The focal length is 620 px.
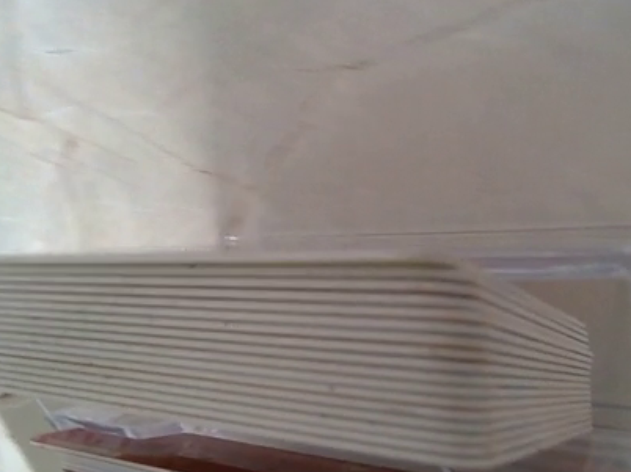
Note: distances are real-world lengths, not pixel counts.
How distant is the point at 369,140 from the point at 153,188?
2.52 inches

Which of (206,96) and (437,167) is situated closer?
(437,167)

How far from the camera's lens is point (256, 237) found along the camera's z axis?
0.15 metres

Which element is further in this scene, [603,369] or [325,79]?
[325,79]

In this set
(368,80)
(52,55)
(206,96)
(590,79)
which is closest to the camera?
(590,79)

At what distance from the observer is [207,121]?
0.474 ft

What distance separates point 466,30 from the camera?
0.352 ft

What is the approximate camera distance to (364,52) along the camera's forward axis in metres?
0.12

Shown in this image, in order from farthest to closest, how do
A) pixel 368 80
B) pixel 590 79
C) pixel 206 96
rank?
1. pixel 206 96
2. pixel 368 80
3. pixel 590 79

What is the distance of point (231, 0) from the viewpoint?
130 millimetres

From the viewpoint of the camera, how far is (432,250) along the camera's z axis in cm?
12.7

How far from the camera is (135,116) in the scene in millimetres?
156

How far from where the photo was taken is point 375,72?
0.390ft

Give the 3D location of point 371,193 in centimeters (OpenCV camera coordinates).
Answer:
(1.2, -0.9, 12.9)

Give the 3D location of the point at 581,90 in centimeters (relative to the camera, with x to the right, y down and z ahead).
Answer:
(4.4, -2.4, 10.1)

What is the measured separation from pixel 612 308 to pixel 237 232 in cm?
8.7

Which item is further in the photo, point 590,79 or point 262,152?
point 262,152

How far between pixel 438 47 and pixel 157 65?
0.07 metres

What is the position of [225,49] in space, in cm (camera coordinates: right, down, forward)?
(-1.9, -3.9, 13.5)

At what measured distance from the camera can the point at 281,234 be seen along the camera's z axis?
0.478ft
